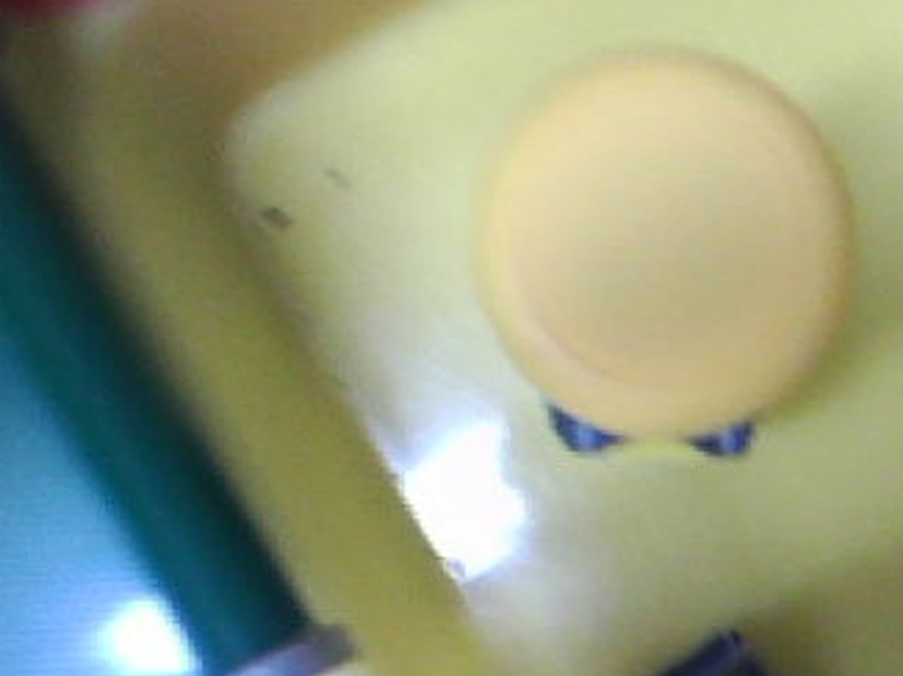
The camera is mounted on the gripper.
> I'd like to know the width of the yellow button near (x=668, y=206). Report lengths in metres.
To fit around the yellow button near (x=668, y=206), the fingers should spread 0.037 metres.
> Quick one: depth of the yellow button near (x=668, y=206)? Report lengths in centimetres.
The estimated depth of the yellow button near (x=668, y=206) from the camera is 13.5 centimetres.
